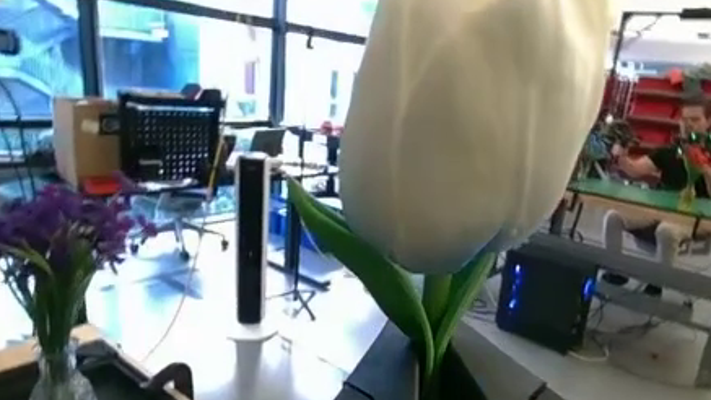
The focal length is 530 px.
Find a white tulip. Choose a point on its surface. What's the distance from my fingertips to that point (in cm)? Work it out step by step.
Where the fingertips would meet: at (442, 343), depth ≈ 10.9 cm
White tulip: at (472, 106), depth ≈ 7.8 cm
Ahead = object depth - fingertip depth = 7.8 - 10.9 = -3.1 cm
Right of the fingertips ≈ 0.1 cm
Down from the fingertips ≈ -4.0 cm
Distance = √(ahead² + right² + down²) = √((-3.1)² + 0.1² + (-4.0)²) = 5.1 cm
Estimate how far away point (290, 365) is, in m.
2.591
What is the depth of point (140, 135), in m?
2.301
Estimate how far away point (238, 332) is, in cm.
286.5
